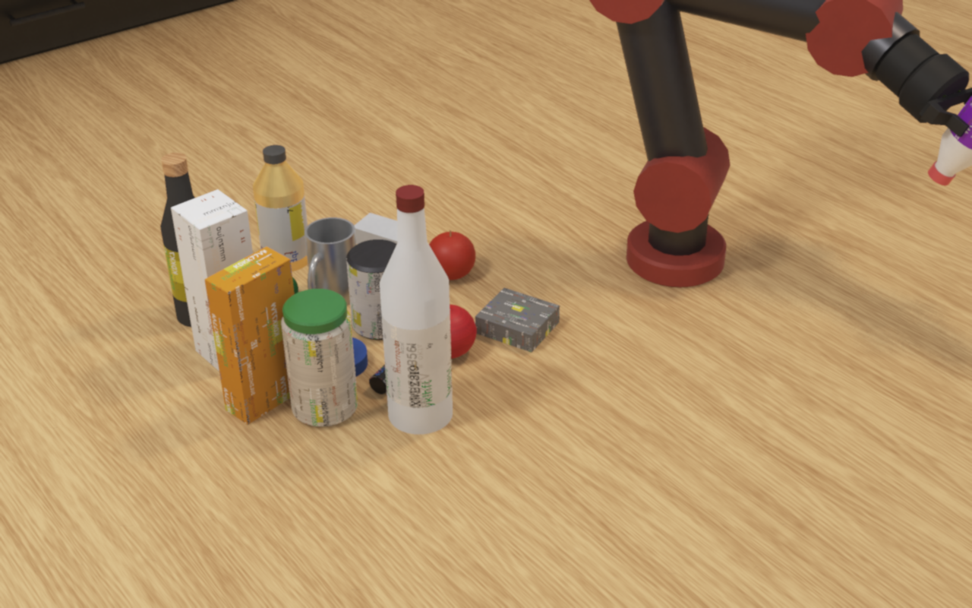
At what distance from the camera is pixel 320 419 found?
148.1 centimetres

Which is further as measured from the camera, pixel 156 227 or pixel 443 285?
pixel 156 227

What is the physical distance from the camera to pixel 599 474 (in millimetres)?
1424

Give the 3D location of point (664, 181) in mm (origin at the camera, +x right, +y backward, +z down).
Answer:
(229, -1647, -158)

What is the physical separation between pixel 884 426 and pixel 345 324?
633mm

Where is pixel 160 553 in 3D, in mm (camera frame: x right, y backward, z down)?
(-338, -1332, 259)

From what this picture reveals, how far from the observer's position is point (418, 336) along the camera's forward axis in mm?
1401

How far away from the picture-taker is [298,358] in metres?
1.43

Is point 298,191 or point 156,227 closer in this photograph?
point 298,191

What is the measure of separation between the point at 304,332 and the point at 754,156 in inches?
35.72

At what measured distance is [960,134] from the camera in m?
1.50

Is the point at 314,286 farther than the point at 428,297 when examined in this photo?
Yes

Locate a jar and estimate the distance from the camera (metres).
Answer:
(320,357), 1.429 metres

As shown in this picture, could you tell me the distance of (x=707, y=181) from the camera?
163.4 centimetres

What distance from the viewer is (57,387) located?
61.32 inches

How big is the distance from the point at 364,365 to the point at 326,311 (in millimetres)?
167

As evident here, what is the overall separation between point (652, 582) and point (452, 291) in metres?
0.56

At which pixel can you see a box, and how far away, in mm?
(251, 332), 1442 mm

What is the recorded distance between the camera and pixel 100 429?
4.899ft
